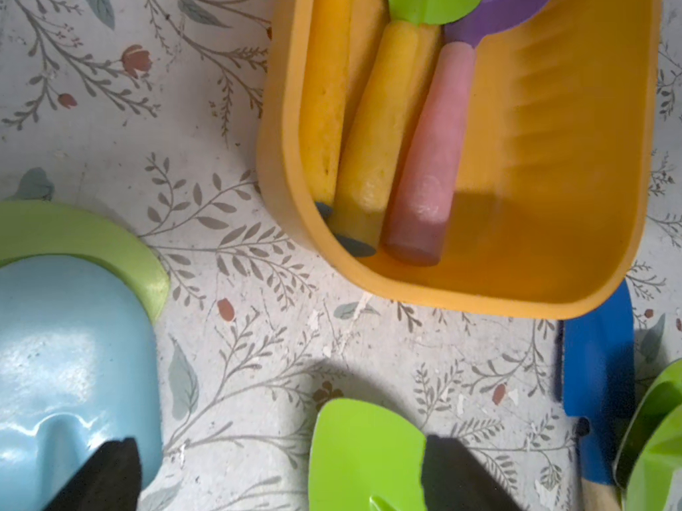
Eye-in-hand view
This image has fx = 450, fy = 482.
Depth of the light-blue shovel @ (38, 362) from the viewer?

The camera is 143 millimeters from the light-blue shovel @ (38, 362).

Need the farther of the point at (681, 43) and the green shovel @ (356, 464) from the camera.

That's the point at (681, 43).

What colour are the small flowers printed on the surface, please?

Most of the small printed flowers are a muted reddish-orange.

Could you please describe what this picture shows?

The picture shows colourful plastic items that look like toy shovels, some lying on a floral-patterned surface and some with their handles resting in an open container, with dark gripper tips at the bottom edge.

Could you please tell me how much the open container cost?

I'm sorry, but the photo doesn't show what the container cost, so I can't tell.

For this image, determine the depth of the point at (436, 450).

98 millimeters or so.

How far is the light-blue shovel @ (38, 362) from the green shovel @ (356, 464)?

It comes to 138 millimeters.

